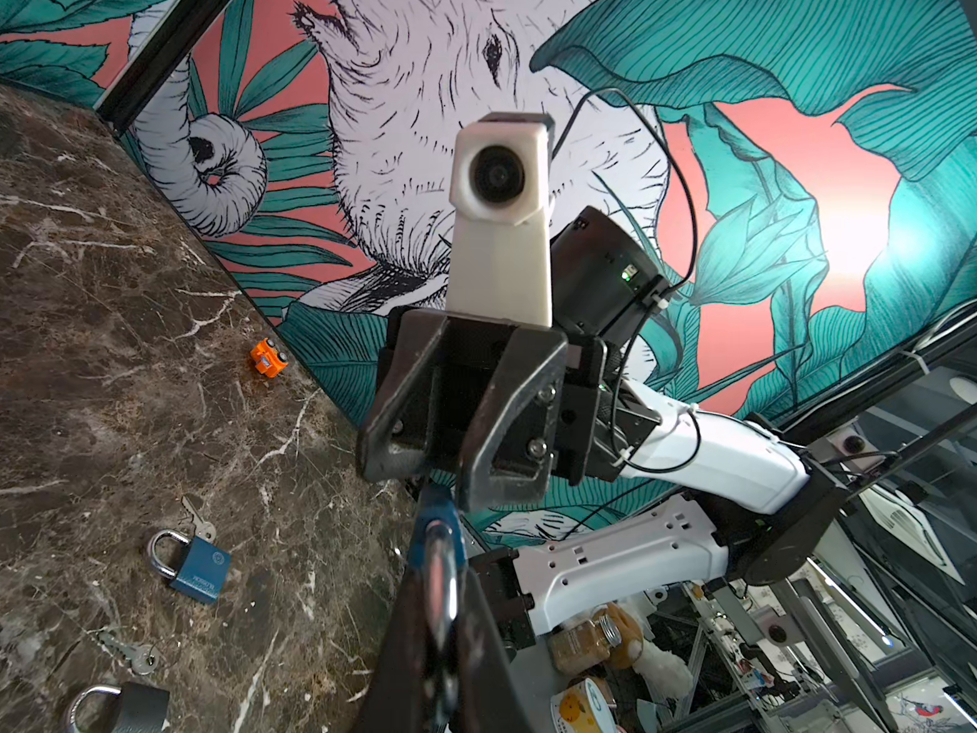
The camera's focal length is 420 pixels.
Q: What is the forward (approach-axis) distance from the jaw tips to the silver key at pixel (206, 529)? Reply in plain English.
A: 7.8 inches forward.
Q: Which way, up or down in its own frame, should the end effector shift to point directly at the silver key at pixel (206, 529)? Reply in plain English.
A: For pointing at the silver key at pixel (206, 529), the required vertical shift in the gripper's frame is down.
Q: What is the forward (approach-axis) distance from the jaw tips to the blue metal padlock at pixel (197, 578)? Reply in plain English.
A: The blue metal padlock at pixel (197, 578): 6.0 inches.
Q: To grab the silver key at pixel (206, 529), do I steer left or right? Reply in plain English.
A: Easy: left.
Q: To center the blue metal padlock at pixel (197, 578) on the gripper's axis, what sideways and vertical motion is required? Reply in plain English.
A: Move the gripper 7.0 inches left and 7.7 inches down.
